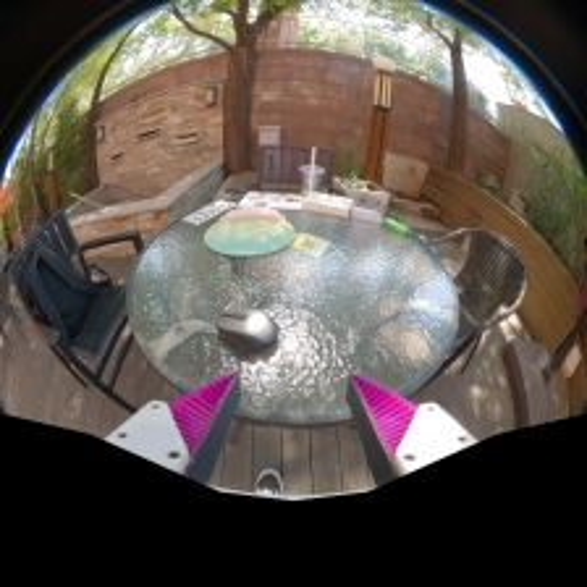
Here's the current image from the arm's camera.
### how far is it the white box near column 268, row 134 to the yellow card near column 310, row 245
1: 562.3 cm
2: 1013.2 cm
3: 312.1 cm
3: 312.1 cm

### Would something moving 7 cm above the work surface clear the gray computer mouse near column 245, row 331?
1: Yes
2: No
1: Yes

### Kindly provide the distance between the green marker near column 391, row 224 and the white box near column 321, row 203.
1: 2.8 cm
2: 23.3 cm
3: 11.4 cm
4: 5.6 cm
2: 23.3 cm

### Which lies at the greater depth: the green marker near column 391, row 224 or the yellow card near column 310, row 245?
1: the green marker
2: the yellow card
1: the green marker

